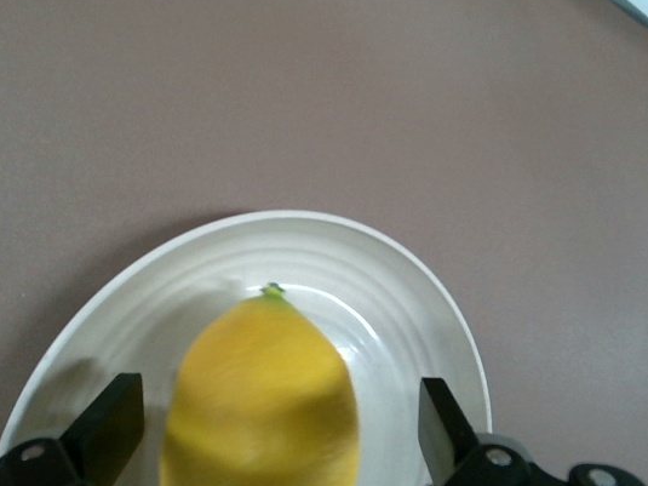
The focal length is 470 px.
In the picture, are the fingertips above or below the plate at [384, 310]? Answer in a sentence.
In the picture, the fingertips are below the plate at [384, 310].

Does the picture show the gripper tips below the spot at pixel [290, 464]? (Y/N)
N.

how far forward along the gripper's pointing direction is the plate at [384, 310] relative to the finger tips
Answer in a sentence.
Counting only the direction the gripper points, the plate at [384, 310] is ahead of the jaw tips by 4.7 cm.

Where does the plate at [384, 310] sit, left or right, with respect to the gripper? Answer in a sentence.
With respect to the fingers, the plate at [384, 310] is located on the right.

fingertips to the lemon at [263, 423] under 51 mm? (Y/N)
Y.

